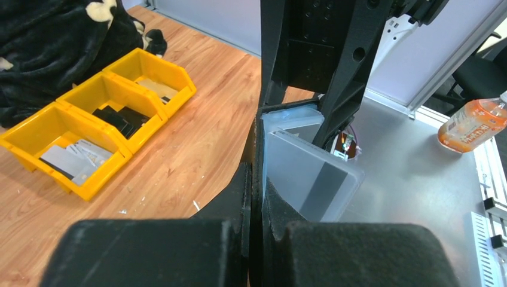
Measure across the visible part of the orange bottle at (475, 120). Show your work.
Physical size ≈ 11.1 cm
Edge pixels: (465, 104), (488, 139)
Apparent size = √((488 - 465)² + (139 - 104)²) = 42 px
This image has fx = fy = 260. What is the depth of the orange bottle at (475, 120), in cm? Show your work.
Depth = focal length · physical size / apparent size = 260 · 11.1 / 42 = 68.7 cm
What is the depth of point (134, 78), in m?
0.681
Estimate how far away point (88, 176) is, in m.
0.501
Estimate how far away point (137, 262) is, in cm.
3.1
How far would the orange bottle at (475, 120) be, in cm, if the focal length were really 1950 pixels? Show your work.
Depth = focal length · physical size / apparent size = 1950 · 11.1 / 42 = 515.4 cm
